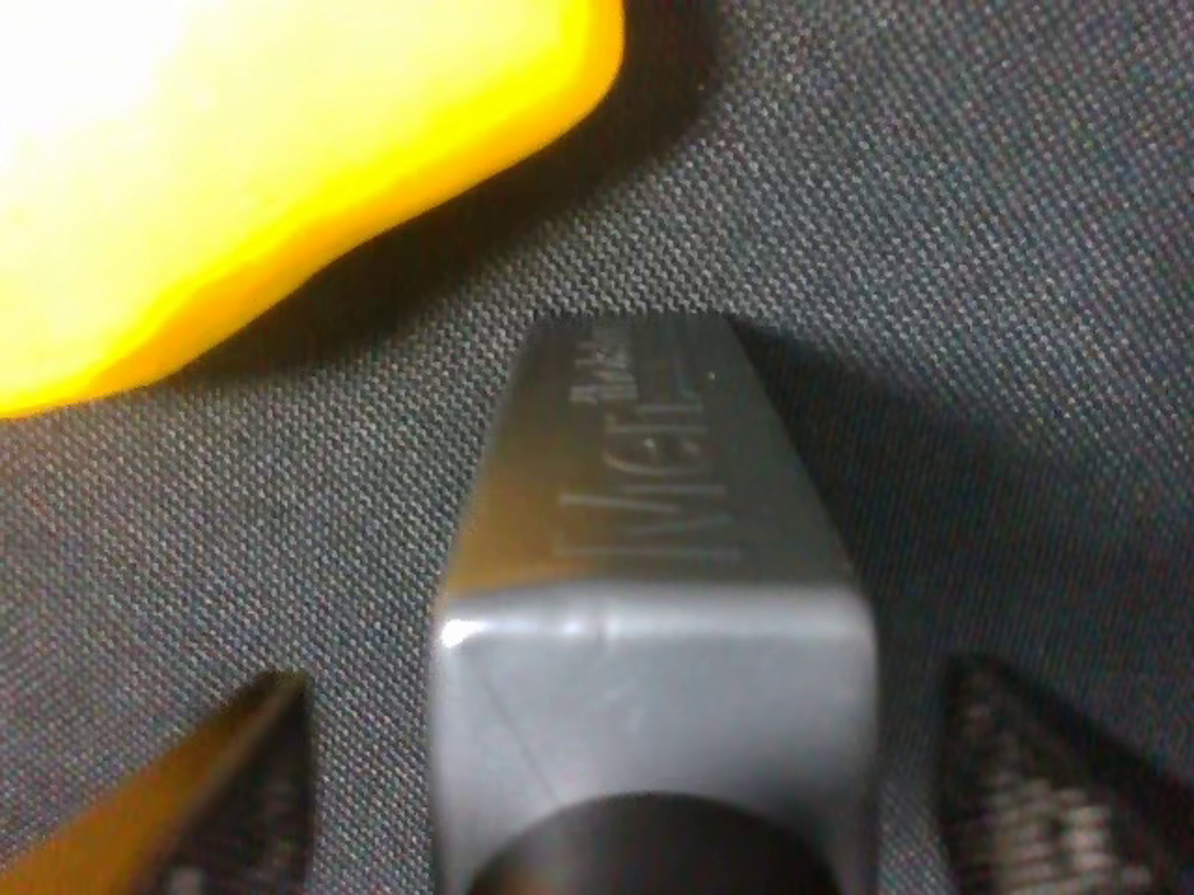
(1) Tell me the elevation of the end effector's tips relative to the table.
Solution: about 74 millimeters
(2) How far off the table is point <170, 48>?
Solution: about 51 millimeters
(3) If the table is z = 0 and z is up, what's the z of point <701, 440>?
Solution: about 64 millimeters
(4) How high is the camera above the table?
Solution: about 177 millimeters
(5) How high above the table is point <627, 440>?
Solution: about 64 millimeters
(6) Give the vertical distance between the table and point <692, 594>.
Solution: about 99 millimeters
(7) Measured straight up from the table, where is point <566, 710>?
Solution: about 103 millimeters
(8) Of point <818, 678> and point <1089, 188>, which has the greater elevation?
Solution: point <818, 678>
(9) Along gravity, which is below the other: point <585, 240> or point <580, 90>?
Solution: point <585, 240>
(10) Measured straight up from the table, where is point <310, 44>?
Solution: about 49 millimeters
